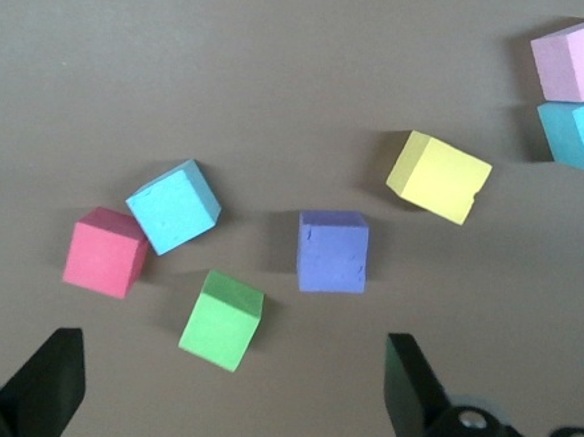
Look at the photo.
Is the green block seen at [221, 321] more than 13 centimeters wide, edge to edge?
no
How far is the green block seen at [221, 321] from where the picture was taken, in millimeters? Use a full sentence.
In camera coordinates, the green block seen at [221, 321] has a depth of 475 millimeters.
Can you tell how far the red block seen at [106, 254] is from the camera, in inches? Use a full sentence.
From where the picture was taken, the red block seen at [106, 254] is about 18.4 inches away.
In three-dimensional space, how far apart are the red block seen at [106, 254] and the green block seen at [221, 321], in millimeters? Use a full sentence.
As the crow flies, the red block seen at [106, 254] to the green block seen at [221, 321] is 122 millimeters.
